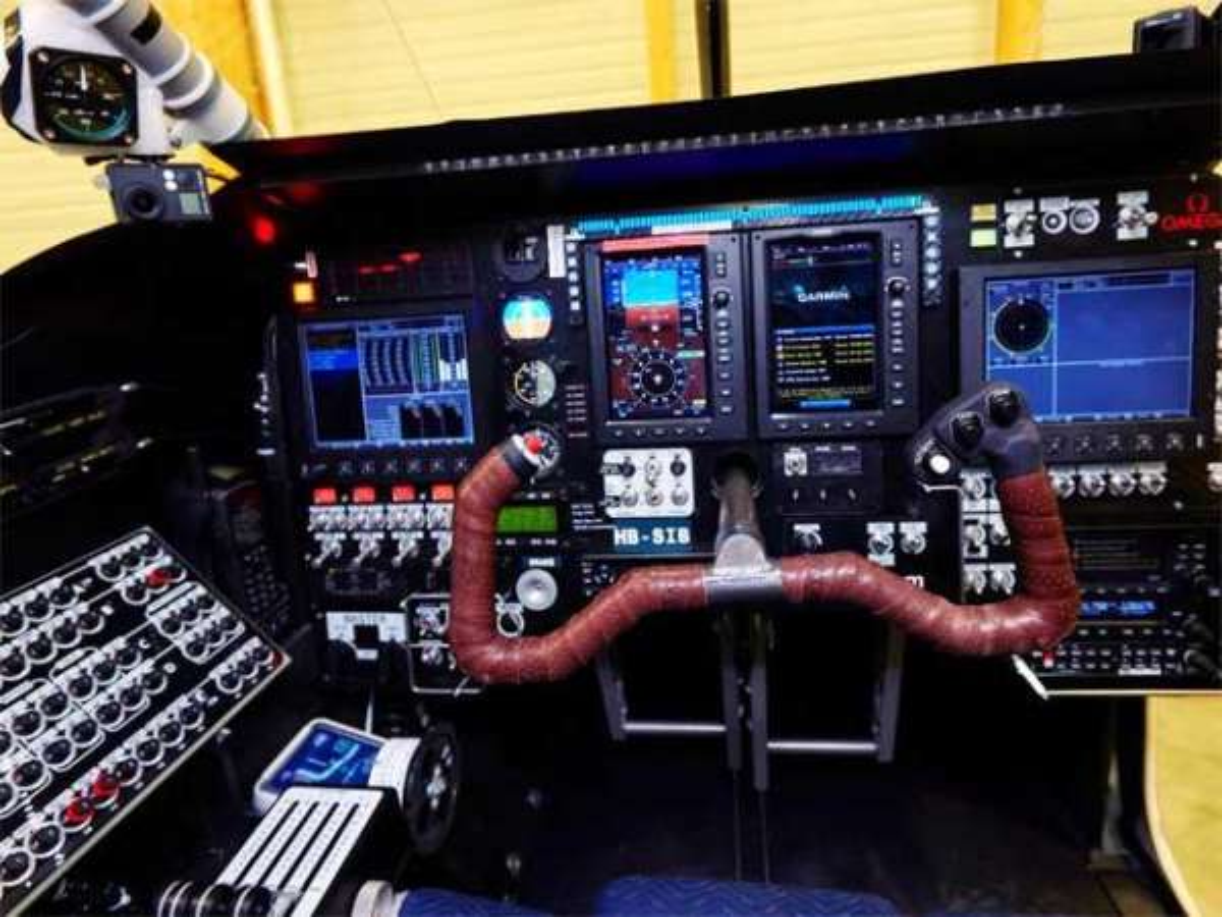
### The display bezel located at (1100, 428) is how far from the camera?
I'd say 82.7cm.

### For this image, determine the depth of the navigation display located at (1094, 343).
I'd estimate 82.6cm.

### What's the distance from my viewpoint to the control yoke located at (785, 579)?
I'd estimate 60.7cm.

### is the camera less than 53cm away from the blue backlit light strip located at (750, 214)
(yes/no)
No.

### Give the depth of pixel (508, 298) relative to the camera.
Depth: 90.4cm.

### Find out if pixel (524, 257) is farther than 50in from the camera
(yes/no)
No.

